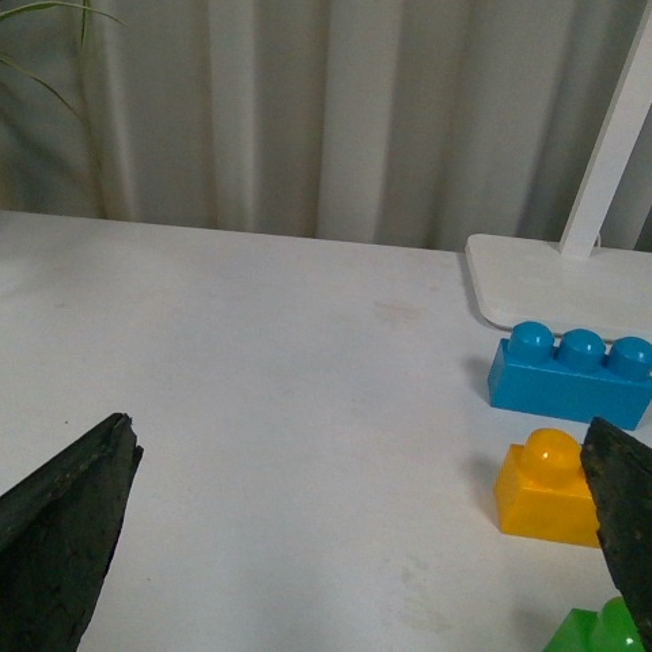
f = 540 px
Question: In the gripper's frame of reference, is the yellow block up or down from the jaws' axis, and how much?
A. 136 millimeters up
B. 136 millimeters down
Answer: B

Question: sideways offset the yellow block vs gripper
A. 110 millimeters right
B. 110 millimeters left
Answer: A

Question: What forward advance puts the fingertips level with the yellow block?
A. 232 millimeters
B. 114 millimeters
C. 330 millimeters
D. 163 millimeters
Answer: B

